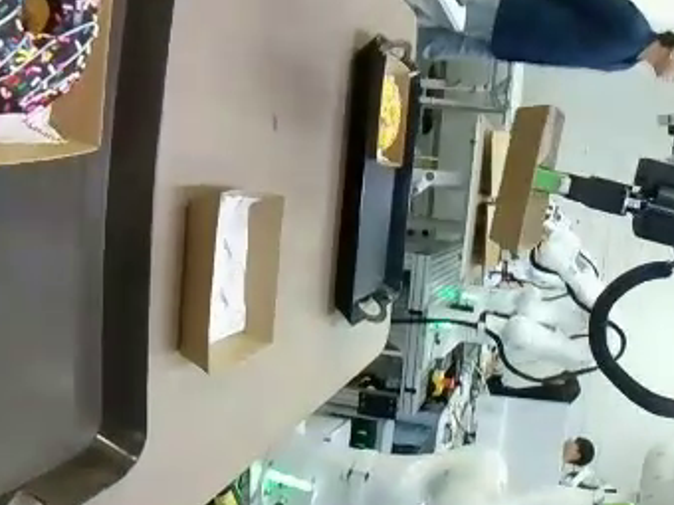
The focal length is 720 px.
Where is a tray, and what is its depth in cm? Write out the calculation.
Pixel: (375, 187)
Edge pixels: (366, 318), (390, 44)
Apparent size = sqrt((390 - 366)^2 + (318 - 44)^2) = 275 px
Actual size: about 39.7 cm
Distance = focal length * actual size / apparent size = 720 * 39.7 / 275 = 103.9 cm
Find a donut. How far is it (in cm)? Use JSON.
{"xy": [18, 28], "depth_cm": 26.5}
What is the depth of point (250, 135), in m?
0.650
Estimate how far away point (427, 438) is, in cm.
301.0
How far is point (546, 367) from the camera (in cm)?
277.8
